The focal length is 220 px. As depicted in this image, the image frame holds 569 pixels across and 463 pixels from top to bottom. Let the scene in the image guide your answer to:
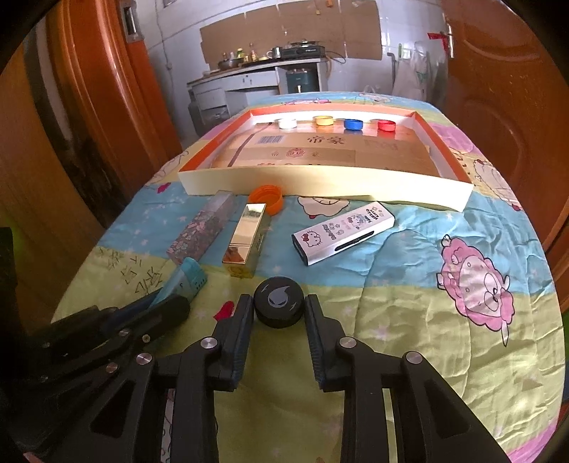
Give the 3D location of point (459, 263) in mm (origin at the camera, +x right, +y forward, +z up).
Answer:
(134, 124, -15)

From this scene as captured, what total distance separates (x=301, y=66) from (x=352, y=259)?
70.55 inches

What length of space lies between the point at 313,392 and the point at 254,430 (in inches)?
1.51

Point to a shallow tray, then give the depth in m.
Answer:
(320, 185), 0.185 m

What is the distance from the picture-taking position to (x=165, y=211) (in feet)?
0.740

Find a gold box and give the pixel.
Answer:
(245,242)

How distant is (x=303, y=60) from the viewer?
116.0 centimetres

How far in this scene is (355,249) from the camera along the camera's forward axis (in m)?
0.150

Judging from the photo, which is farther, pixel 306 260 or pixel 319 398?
pixel 306 260

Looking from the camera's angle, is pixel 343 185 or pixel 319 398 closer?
pixel 319 398

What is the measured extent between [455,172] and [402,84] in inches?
56.19

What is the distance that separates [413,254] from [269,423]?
14.2 cm

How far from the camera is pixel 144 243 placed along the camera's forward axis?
0.196 m

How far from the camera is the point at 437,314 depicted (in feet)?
0.347

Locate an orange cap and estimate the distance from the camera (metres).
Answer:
(266, 199), 0.192 metres

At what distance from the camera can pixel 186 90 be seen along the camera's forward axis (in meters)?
1.999

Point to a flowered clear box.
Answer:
(202, 232)

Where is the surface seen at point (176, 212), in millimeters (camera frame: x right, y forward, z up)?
(-113, 219, 34)

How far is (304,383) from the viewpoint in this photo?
0.325ft

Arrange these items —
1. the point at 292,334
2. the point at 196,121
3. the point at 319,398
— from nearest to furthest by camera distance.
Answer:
the point at 319,398
the point at 292,334
the point at 196,121

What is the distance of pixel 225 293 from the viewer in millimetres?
146

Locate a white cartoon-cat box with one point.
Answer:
(345, 232)

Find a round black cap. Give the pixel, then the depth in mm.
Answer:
[278, 308], 117 mm
